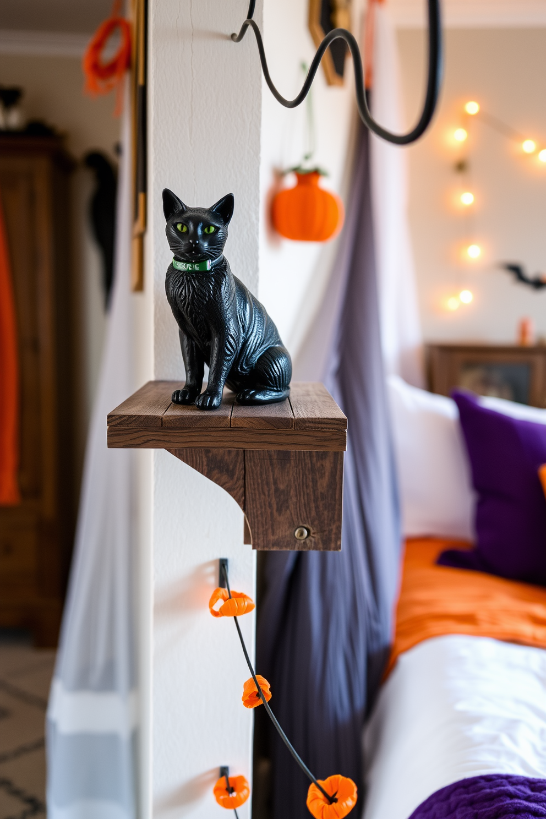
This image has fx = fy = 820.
(1) what is distance of the black cat figurine to the camera
[a] 121 inches
[b] 25 inches
[c] 55 inches
[d] 266 inches
Solution: b
(2) how far is it the wooden shelf plank located at column 228, row 439 to the black cat figurine located at column 218, row 313
[a] 7 inches
[b] 13 inches
[c] 4 inches
[d] 22 inches
Solution: c
(3) Between the wooden shelf plank located at column 228, row 439 and the spot at column 493, row 489, which is at greater depth?
[a] the spot at column 493, row 489
[b] the wooden shelf plank located at column 228, row 439
Solution: a
